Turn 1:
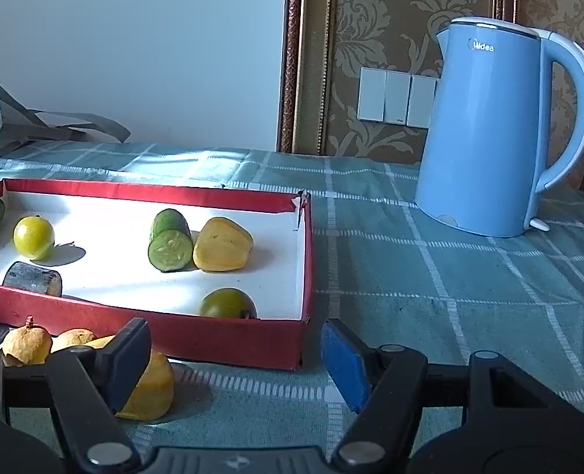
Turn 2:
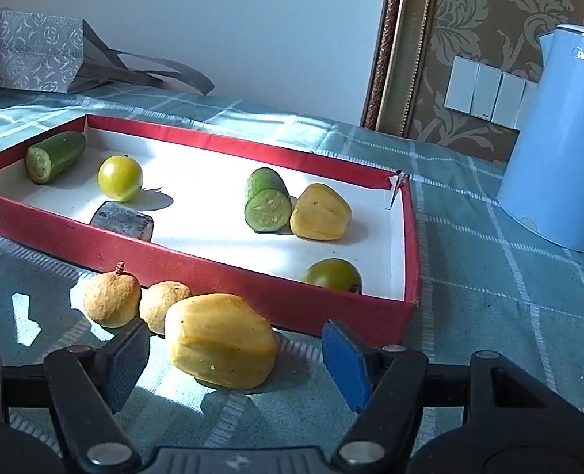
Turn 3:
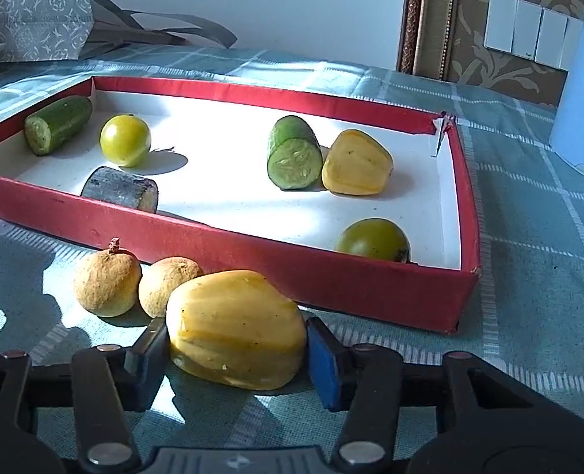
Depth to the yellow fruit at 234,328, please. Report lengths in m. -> 0.125 meters.
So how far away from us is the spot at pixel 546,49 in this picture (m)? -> 0.538 meters.
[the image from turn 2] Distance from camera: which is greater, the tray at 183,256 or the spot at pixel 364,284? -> The spot at pixel 364,284.
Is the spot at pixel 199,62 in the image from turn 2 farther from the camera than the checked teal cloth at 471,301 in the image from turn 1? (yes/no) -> Yes.
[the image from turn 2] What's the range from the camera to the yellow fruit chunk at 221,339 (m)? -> 0.179 meters.
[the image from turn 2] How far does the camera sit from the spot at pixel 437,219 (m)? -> 0.394 meters.
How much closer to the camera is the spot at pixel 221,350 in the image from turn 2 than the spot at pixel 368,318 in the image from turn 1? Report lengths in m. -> 0.111 meters.
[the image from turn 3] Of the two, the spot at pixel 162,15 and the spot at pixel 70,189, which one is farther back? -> The spot at pixel 162,15.
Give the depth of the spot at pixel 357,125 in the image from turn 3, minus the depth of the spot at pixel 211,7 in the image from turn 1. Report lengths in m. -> -0.364 meters.
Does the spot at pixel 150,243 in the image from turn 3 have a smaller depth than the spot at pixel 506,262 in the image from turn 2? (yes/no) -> Yes.
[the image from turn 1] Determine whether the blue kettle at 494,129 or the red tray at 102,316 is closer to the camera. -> The red tray.
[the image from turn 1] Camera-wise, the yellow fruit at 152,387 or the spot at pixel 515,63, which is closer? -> The yellow fruit at 152,387.
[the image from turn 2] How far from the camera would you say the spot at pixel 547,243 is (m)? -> 0.407 meters.
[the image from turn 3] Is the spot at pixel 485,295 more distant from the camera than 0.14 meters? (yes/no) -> Yes.
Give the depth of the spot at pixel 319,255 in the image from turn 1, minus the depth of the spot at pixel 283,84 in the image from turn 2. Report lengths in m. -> -0.391 meters.
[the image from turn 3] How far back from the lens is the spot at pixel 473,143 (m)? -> 0.368 meters.
